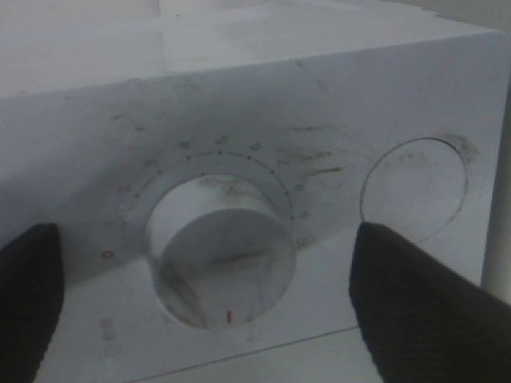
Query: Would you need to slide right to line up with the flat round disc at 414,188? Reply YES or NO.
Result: YES.
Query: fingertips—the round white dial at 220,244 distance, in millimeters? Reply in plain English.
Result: Straight-line range from the fingertips to the round white dial at 220,244: 7 mm.
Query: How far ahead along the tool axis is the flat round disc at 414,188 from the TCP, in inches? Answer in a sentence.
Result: In the gripper's forward direction, the gap from the tips to the flat round disc at 414,188 measures 1.0 in.
